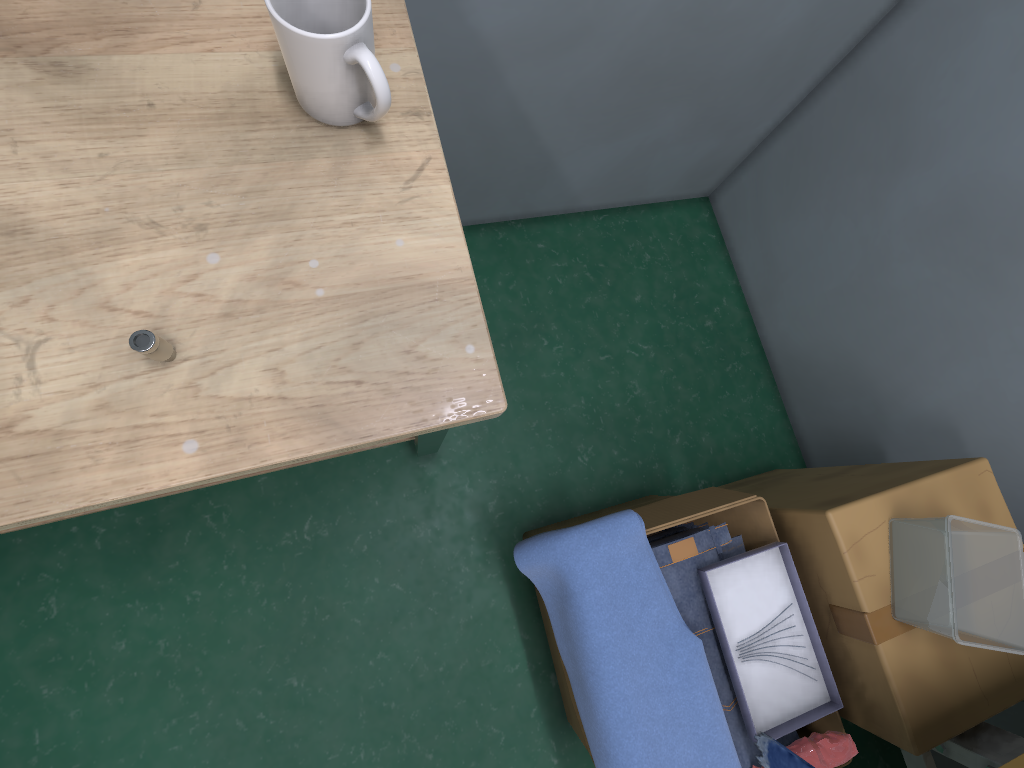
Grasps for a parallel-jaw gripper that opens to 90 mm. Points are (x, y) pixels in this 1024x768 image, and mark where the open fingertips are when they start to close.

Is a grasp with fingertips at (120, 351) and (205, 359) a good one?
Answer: Yes

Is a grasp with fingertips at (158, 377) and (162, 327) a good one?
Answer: Yes

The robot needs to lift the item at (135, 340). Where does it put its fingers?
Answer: [[146, 373], [181, 332]]

